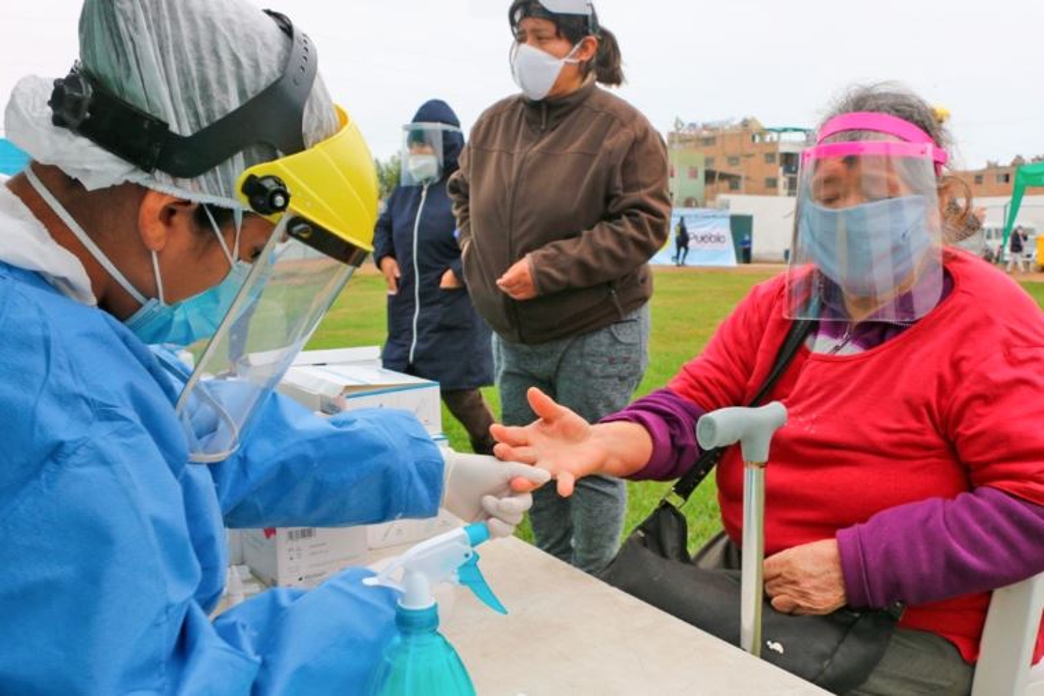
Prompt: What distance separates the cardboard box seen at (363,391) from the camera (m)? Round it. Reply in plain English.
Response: The depth is 1.6 metres.

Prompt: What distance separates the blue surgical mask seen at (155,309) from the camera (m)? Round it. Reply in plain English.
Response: The depth is 1.1 metres.

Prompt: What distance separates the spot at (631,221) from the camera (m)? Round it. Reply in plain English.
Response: The depth is 2.1 metres.

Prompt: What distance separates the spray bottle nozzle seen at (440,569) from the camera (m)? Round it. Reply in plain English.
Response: The depth is 1.1 metres.

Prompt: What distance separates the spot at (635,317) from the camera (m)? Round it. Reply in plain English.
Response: The depth is 2.2 metres.

